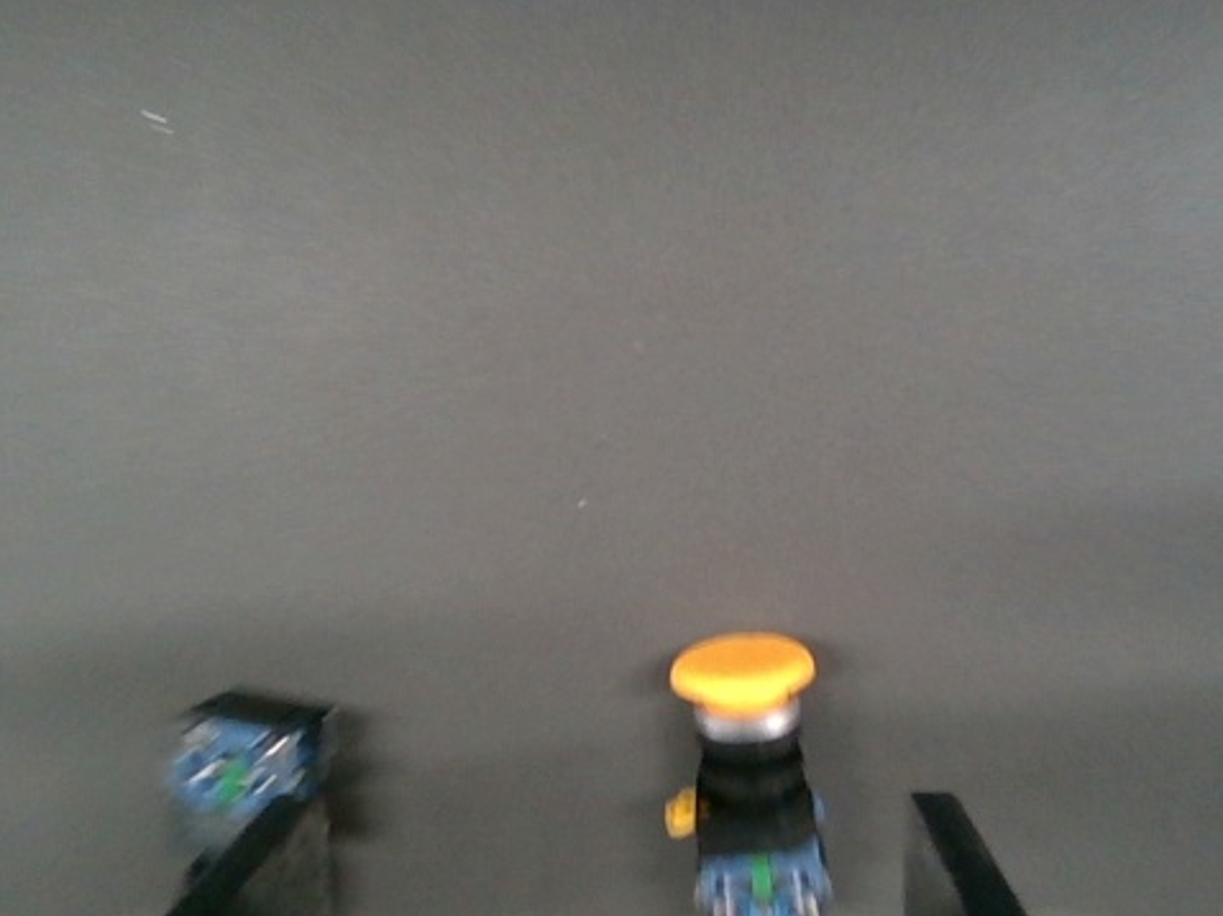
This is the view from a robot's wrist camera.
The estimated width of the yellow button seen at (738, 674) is 37 mm.
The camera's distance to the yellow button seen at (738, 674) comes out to 262 mm.
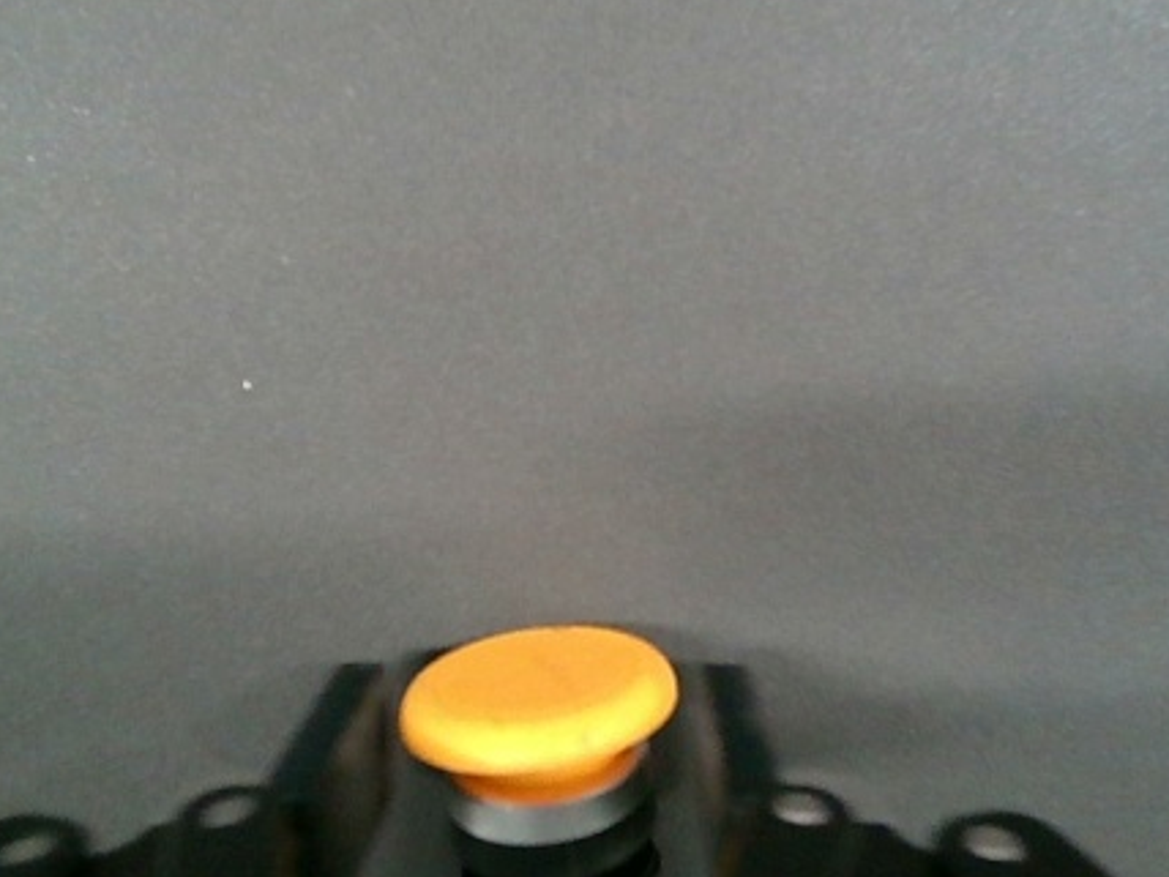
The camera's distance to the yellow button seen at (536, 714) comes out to 137 mm.
